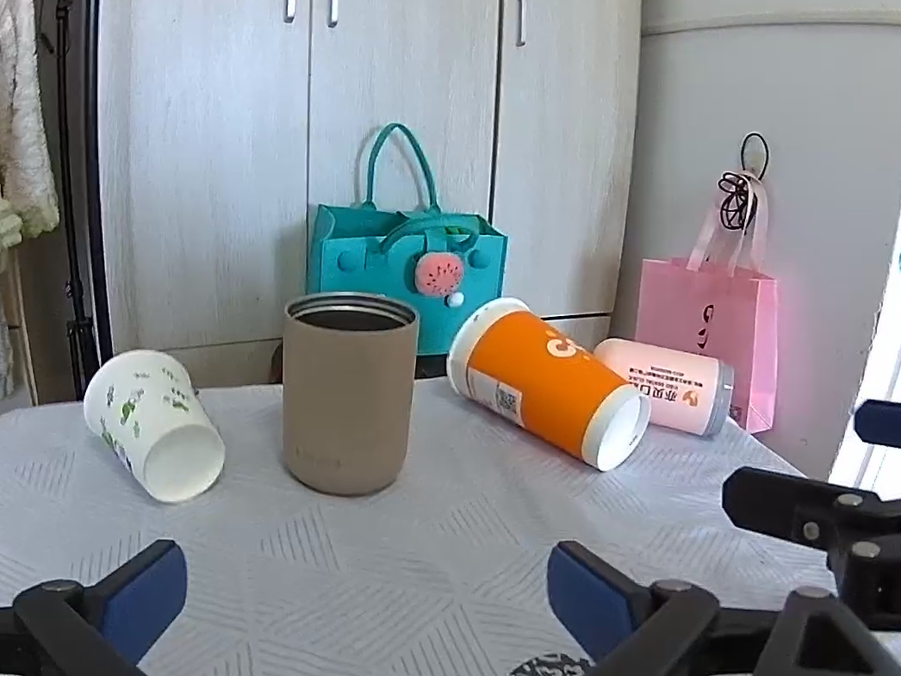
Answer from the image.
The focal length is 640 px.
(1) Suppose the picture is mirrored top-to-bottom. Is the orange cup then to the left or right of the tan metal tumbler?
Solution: right
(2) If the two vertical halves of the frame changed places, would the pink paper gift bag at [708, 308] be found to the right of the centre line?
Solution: no
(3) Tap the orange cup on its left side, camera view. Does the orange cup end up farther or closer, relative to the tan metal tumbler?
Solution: farther
